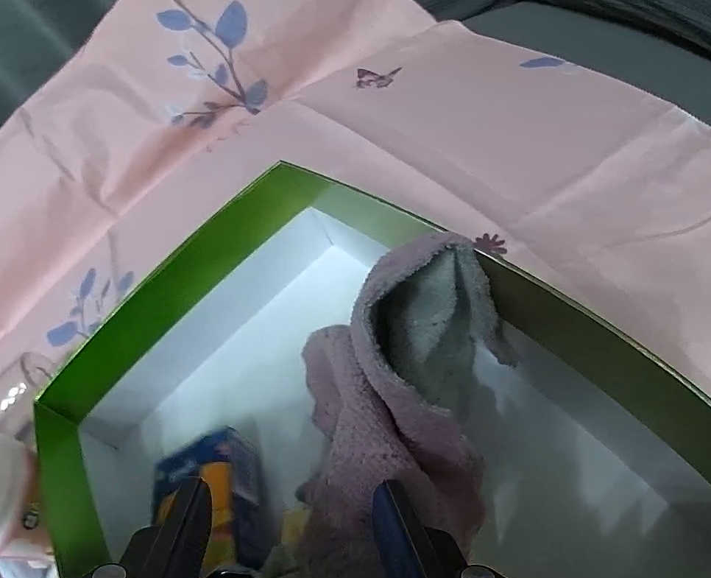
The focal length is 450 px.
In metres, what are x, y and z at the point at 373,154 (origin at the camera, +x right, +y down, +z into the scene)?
(0.016, -0.104, 0.341)

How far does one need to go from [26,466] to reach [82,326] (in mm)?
241

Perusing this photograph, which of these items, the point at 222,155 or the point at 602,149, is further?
the point at 222,155

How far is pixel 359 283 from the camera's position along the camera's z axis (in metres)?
0.256

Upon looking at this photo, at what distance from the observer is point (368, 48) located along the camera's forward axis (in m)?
0.497

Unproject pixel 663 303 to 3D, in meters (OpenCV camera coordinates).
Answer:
(0.153, -0.001, 0.188)

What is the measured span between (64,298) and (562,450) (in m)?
0.485

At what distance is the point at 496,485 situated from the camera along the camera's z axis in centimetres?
16.1

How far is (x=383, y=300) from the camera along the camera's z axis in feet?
0.467

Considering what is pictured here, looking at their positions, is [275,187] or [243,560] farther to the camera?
[275,187]

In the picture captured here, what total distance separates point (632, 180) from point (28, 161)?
0.615m

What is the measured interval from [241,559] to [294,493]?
4.6 cm

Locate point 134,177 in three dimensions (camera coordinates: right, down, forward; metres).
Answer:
(-0.259, -0.145, 0.495)

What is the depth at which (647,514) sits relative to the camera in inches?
5.05

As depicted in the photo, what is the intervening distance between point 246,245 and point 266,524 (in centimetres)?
14.8

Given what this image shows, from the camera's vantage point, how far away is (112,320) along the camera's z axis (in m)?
0.216

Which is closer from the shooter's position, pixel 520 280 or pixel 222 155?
pixel 520 280

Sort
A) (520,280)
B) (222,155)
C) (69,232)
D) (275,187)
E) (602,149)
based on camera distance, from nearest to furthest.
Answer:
(520,280), (275,187), (602,149), (222,155), (69,232)

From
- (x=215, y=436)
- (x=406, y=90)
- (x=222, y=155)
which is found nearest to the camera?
(x=215, y=436)

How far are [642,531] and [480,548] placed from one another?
0.065 metres

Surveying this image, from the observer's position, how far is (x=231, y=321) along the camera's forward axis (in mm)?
263

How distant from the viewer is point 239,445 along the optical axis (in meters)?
0.195

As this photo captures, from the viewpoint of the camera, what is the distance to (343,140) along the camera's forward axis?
37.0 cm
